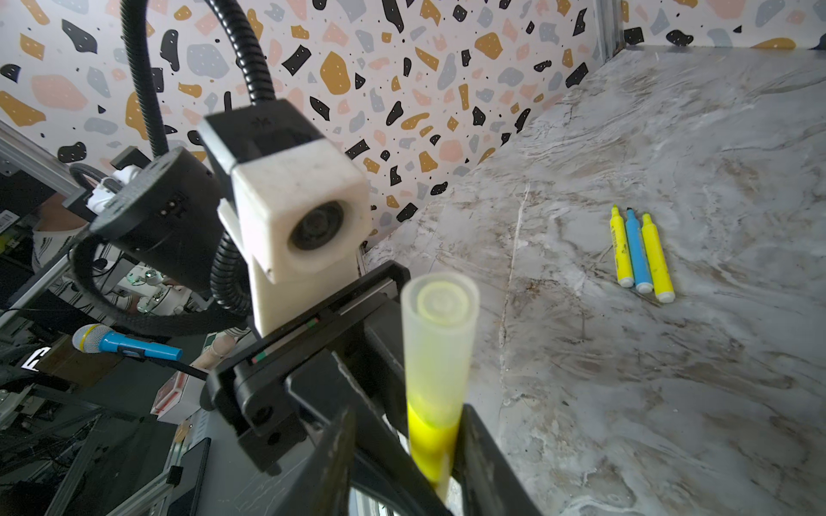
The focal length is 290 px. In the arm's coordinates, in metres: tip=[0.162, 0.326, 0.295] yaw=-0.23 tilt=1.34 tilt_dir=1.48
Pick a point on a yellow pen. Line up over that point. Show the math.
Yellow pen: pixel (664, 289)
Going straight down, the gripper lands: below the picture
Gap right in the picture ≈ 0.171 m
Gap up in the picture ≈ 0.168 m
Picture right, in the arm's axes = (cos(yaw), sin(yaw)) = (cos(-0.23), sin(-0.23)) = (0.974, -0.228)
Picture up, in the arm's axes = (-sin(yaw), cos(yaw)) = (0.228, 0.974)
Move = gap right × picture right + gap up × picture up = 0.171 × (0.974, -0.228) + 0.168 × (0.228, 0.974) = (0.205, 0.125) m
New position = tip + move = (0.162, 0.326) + (0.205, 0.125) = (0.367, 0.451) m
Distance to move = √(0.205² + 0.125²) = 0.240 m
Lined up already (within 0.02 m)? 0.240 ≥ 0.02, so no
